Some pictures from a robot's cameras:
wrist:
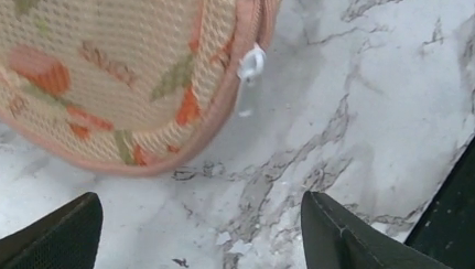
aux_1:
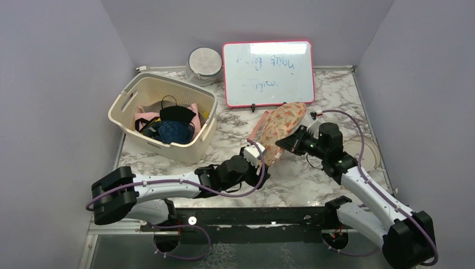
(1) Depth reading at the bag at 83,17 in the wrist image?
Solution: 0.15 metres.
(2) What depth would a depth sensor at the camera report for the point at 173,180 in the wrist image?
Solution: 0.26 metres.
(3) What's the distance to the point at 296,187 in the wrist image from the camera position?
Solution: 0.28 metres.
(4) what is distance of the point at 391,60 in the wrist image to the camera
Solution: 0.32 metres.
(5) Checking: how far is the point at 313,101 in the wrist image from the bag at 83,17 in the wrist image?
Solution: 0.17 metres.
